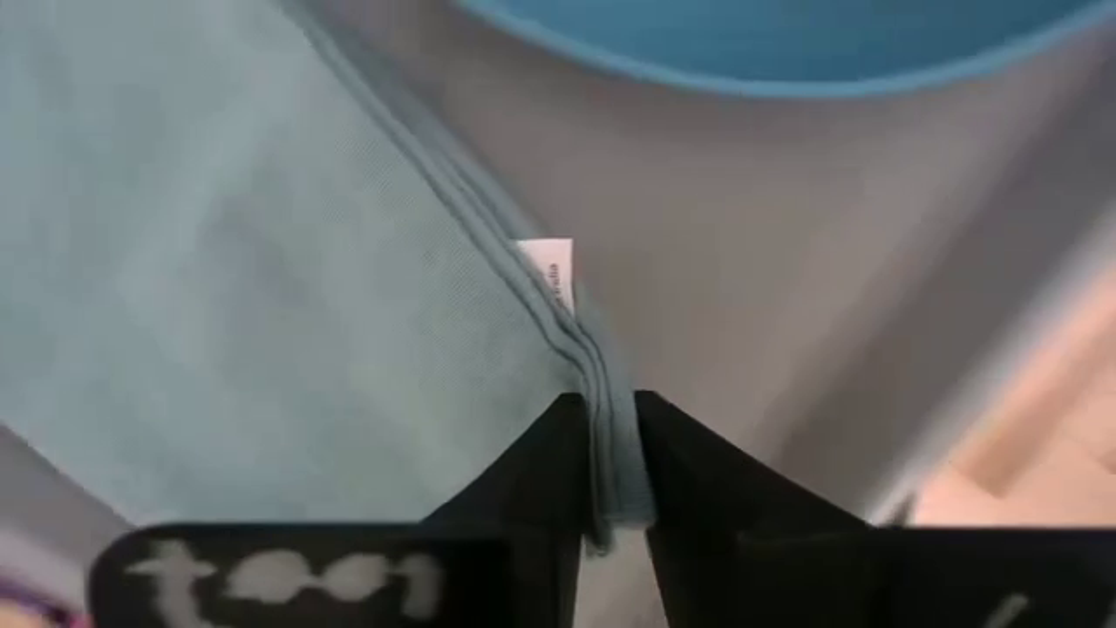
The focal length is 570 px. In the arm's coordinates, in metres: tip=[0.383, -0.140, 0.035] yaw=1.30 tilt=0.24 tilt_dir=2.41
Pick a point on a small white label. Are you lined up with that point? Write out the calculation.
Small white label: pixel (551, 276)
Where the gripper would land: (614, 418)
Error right in the image ≈ -0.009 m
Error up in the image ≈ 0.025 m
Image right, in the arm's axes = (cos(yaw), sin(yaw)) = (cos(1.30), sin(1.30)) = (0.267, 0.964)
Image up, in the arm's axes = (-sin(yaw), cos(yaw)) = (-0.964, 0.267)
Move = error right × image right + error up × image up = -0.009 × (0.267, 0.964) + 0.025 × (-0.964, 0.267) = (-0.027, -0.002) m
Target = tip + move = (0.383, -0.140) + (-0.027, -0.002) = (0.356, -0.142) m
Distance to move = √((-0.027)² + (-0.002)²) = 0.027 m
Lined up (within 0.02 m)? 0.027 ≥ 0.02, so no
